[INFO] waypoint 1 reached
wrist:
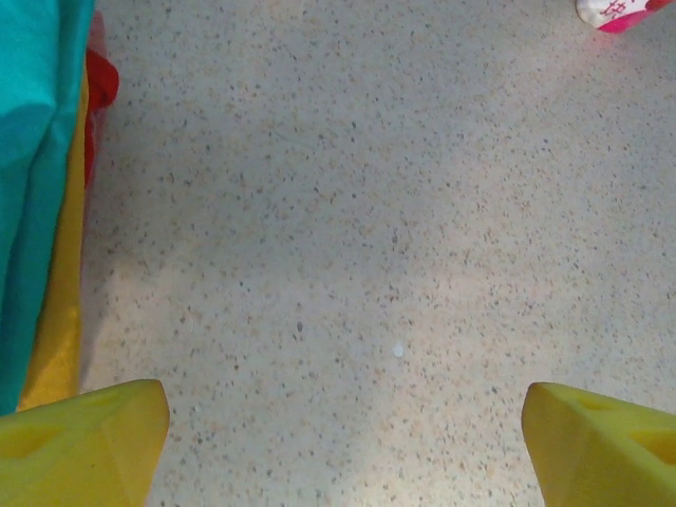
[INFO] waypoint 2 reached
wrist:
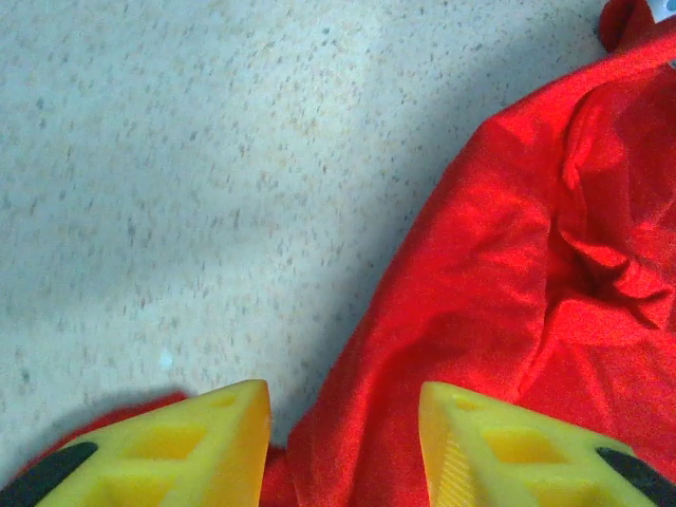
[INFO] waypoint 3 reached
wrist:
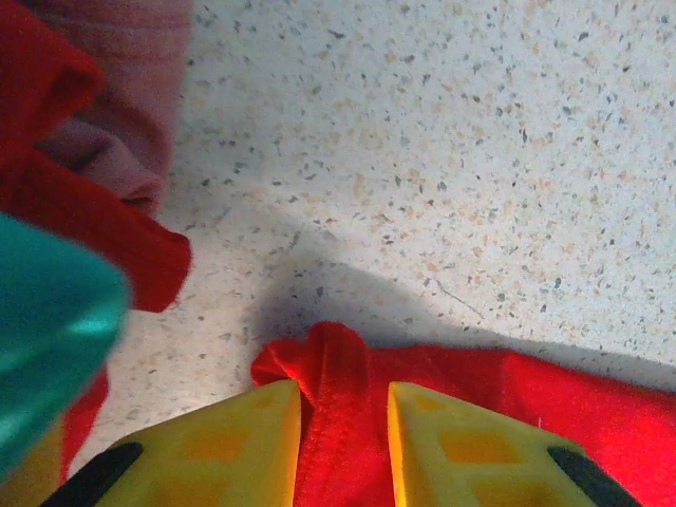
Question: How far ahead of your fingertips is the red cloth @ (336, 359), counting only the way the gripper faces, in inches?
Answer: Around 0.9 inches.

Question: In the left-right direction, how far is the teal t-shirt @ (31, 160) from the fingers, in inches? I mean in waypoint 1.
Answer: Left by 4.4 inches.

